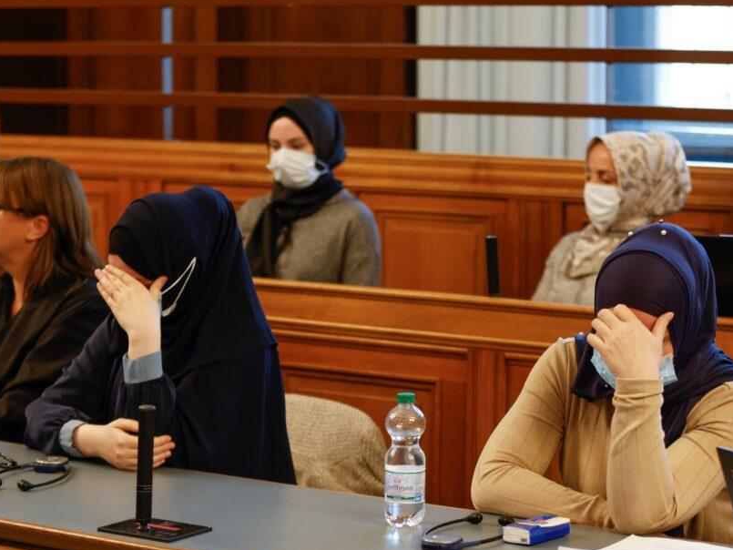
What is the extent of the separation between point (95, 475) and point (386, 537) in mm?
1008

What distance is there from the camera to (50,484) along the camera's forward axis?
5.07 metres

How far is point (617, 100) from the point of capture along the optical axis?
1195 cm

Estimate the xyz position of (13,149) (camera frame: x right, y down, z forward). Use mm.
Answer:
(-1694, -601, 12422)

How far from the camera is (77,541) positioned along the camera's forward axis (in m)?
4.40

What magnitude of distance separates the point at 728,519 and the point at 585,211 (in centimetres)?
566

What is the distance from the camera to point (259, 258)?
9.29 m

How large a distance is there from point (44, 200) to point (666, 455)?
2.68 m

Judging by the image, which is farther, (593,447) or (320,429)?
(320,429)

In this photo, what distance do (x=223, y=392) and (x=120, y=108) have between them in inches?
381

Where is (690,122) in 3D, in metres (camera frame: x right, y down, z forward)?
(1.37, -0.64, 10.89)

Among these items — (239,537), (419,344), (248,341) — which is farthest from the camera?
(419,344)

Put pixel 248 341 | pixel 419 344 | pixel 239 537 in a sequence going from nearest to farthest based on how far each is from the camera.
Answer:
pixel 239 537, pixel 248 341, pixel 419 344

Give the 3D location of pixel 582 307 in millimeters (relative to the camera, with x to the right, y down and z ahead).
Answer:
(586, 88, 7018)

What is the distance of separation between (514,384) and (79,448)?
2.00 metres

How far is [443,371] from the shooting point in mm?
7359

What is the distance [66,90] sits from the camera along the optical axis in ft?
41.8

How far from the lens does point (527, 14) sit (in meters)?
12.4

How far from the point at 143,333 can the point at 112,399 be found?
456 millimetres

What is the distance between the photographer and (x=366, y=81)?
13.8m

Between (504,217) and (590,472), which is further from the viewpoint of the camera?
(504,217)

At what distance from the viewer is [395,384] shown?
24.7 ft
